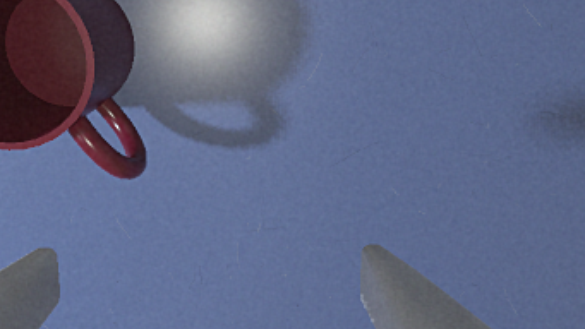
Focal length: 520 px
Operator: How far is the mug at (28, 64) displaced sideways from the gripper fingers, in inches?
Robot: 4.1in left.
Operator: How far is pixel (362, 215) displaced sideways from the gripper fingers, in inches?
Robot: 3.0in right.
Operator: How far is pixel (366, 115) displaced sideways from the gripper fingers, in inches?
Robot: 2.9in right.
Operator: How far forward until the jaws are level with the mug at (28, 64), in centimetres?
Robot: Roughly 14.7cm.
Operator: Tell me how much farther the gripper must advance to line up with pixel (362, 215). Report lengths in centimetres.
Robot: Roughly 15.5cm.
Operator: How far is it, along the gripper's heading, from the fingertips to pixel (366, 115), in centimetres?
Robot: Roughly 15.4cm.
